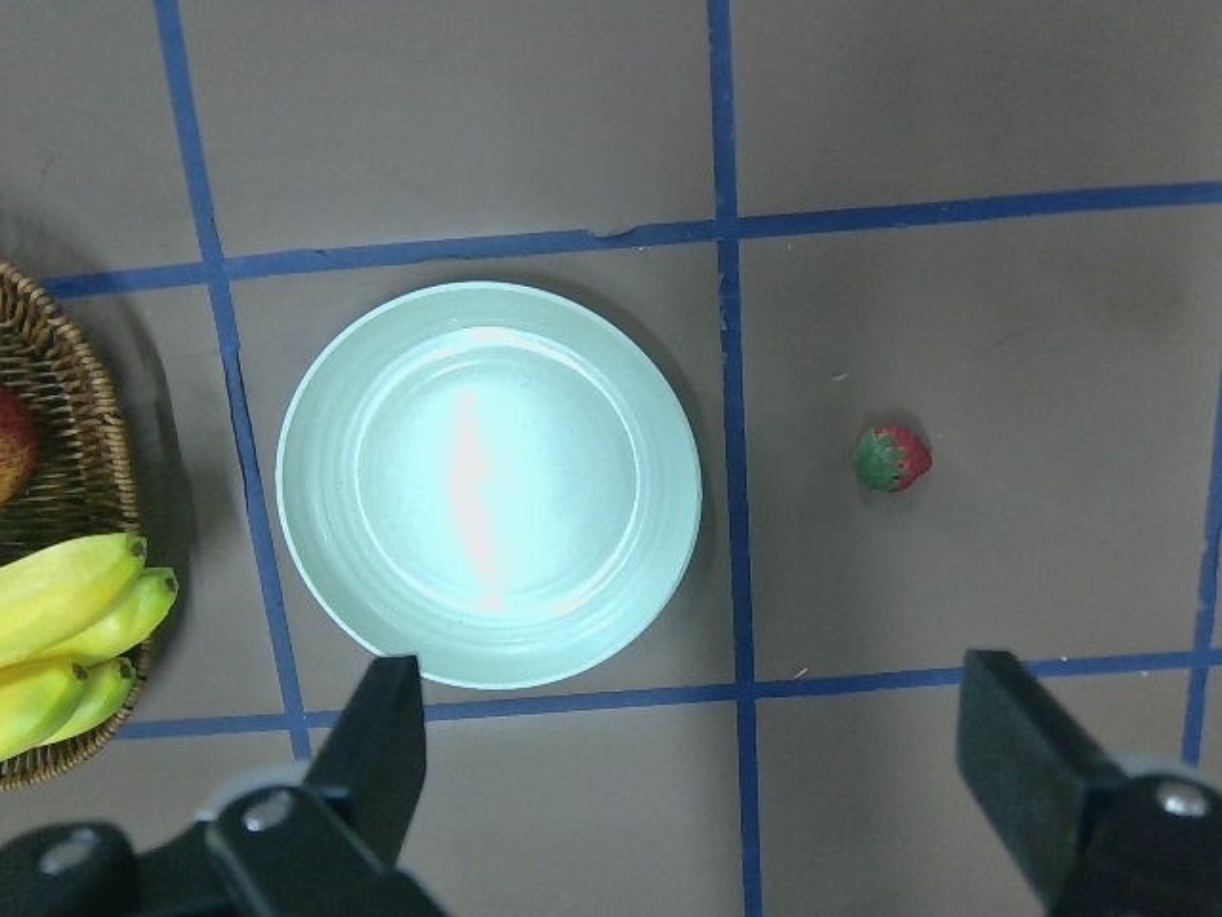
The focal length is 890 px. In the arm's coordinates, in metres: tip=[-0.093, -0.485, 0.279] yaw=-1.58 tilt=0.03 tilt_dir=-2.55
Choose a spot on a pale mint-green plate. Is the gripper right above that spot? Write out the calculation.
Pale mint-green plate: at (489, 469)
Where the gripper would land: (654, 410)
Offset right in the image ≈ -0.080 m
Offset up in the image ≈ -0.030 m
Image right, in the arm's axes = (cos(yaw), sin(yaw)) = (cos(-1.58), sin(-1.58)) = (-0.009, -1.000)
Image up, in the arm's axes = (-sin(yaw), cos(yaw)) = (1.000, -0.009)
Move = offset right × image right + offset up × image up = -0.080 × (-0.009, -1.000) + (-0.030) × (1.000, -0.009) = (-0.029, 0.080) m
New position = tip + move = (-0.093, -0.485) + (-0.029, 0.080) = (-0.122, -0.405) m
Length of the move = √((-0.029)² + 0.080²) = 0.085 m
Lined up (within 0.02 m)? 0.085 ≥ 0.02, so no
